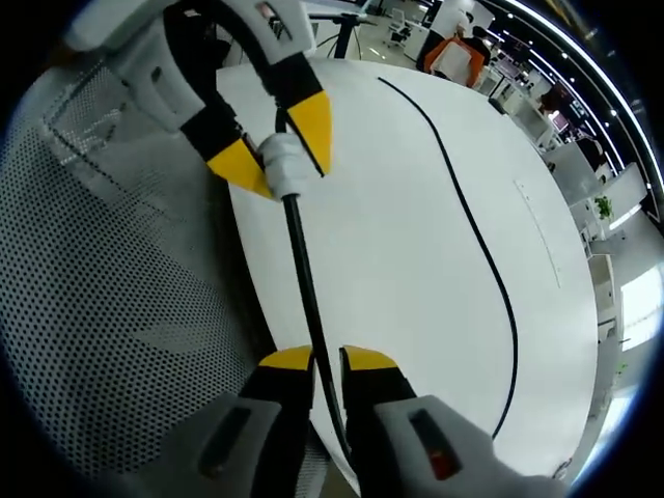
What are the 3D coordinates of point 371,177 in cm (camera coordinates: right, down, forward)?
(4.8, -9.2, 26.0)

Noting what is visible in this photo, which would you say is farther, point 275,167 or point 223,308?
point 223,308

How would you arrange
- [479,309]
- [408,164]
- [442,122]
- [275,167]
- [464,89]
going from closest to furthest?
[275,167], [479,309], [408,164], [442,122], [464,89]

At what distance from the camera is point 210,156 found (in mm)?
82

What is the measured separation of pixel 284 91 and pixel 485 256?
0.314 metres

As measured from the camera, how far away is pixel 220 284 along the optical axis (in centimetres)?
18.4

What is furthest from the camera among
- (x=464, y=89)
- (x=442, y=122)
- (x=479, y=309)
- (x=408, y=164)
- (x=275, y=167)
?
(x=464, y=89)

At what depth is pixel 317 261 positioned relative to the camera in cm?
20.7

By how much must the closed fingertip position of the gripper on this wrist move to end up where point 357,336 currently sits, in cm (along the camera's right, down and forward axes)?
(1.8, 1.6, 6.5)

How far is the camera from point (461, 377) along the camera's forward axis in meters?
0.194

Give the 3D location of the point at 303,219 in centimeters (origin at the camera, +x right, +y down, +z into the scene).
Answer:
(-3.0, -3.3, 22.0)

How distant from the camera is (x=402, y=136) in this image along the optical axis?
310mm

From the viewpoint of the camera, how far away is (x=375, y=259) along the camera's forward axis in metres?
0.221

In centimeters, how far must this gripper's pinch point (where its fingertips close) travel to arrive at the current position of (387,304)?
9.6

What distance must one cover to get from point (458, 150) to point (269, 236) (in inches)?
14.92

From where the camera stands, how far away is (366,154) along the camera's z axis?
0.274m

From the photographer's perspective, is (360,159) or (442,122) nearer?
(360,159)

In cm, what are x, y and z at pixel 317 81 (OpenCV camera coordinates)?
(-0.7, -7.7, 7.7)

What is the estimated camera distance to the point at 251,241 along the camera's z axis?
200 mm

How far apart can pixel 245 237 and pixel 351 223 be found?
109 millimetres

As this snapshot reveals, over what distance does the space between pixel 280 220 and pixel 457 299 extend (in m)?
0.219

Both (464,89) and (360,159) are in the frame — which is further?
(464,89)

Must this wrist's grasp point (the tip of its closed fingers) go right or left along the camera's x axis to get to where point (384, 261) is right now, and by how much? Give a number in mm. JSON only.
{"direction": "right", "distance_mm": 49}

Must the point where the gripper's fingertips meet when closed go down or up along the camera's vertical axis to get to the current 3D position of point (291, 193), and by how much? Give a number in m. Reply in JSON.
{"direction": "up", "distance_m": 0.087}

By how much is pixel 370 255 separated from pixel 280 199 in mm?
144

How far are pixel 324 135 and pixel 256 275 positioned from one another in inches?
5.40

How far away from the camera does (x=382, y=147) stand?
0.942 ft
